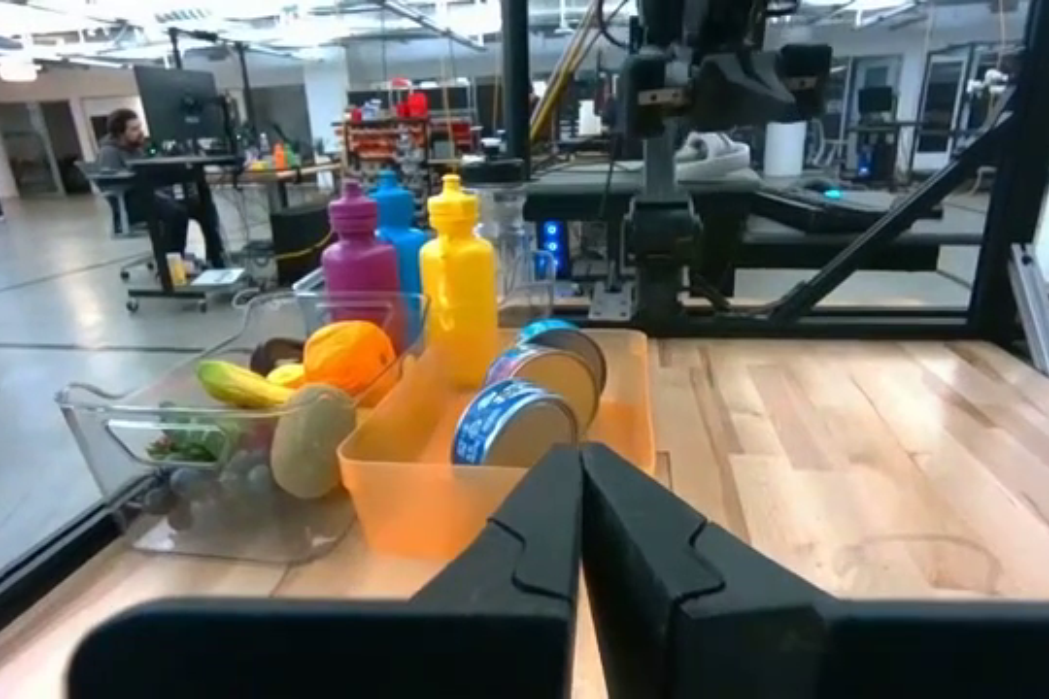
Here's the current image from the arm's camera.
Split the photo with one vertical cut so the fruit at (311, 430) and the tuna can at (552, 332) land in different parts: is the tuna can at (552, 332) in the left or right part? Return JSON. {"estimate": "right"}
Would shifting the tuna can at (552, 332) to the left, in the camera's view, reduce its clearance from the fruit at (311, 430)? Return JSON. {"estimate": "yes"}
